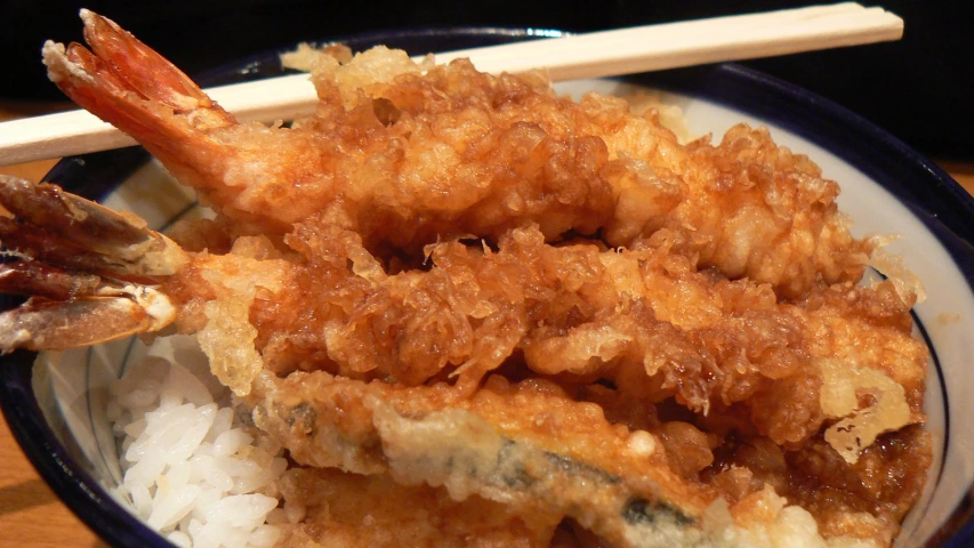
Q: How far from the shrimp tail at x=131, y=87 is the fried shrimp at x=467, y=160? Roughly is fine. Reply in plain English.
A: About 56 millimeters apart.
Q: How far from pixel x=888, y=304 is pixel x=525, y=194? Roughly is fine. Reply in plain English.
A: About 65 millimeters apart.
Q: How far from pixel x=219, y=469 is pixel x=453, y=375? Roughly is fine. Reply in plain English.
A: About 47 millimeters apart.
Q: What's the depth to the fried shrimp at x=467, y=160? Roughly is fine. Reply in plain English.
A: Close to 144 millimeters.
